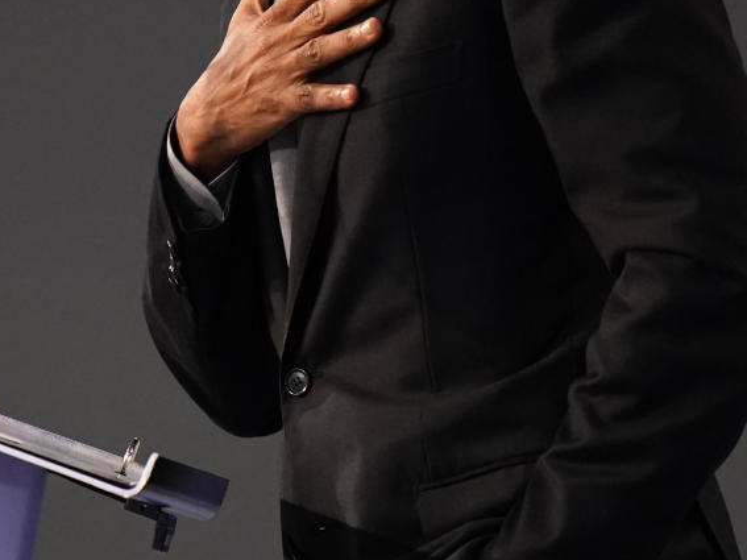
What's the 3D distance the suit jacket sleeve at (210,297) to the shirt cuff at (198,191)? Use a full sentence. distance from the suit jacket sleeve at (210,297) to the shirt cuff at (198,191) is roughly 0.08 m
